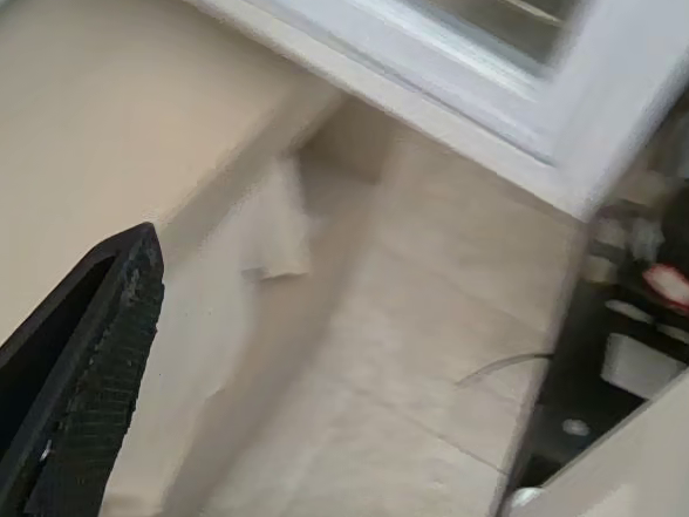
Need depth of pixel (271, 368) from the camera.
about 106.9 cm

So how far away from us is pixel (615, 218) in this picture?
about 64.8 cm

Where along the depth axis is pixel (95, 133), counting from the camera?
about 47.6 cm

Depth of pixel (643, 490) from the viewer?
about 31.0 cm

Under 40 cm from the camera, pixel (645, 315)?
nope

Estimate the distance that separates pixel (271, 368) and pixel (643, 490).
about 79.3 cm

